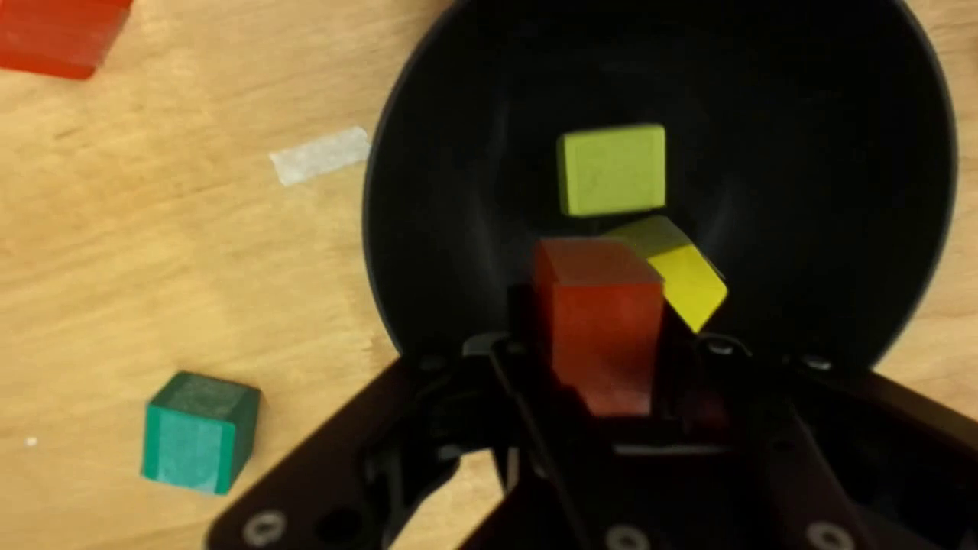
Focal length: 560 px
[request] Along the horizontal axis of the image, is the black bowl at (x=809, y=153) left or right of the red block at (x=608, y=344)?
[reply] Right.
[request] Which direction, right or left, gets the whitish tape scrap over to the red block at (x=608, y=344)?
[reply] Right.
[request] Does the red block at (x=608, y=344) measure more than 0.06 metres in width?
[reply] Nope.
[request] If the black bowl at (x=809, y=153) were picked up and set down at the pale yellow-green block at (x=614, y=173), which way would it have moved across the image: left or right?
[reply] Left.
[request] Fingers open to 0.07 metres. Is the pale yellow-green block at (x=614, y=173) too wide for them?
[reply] Nope.
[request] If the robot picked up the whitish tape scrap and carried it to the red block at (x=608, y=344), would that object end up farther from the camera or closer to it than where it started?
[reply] Closer.
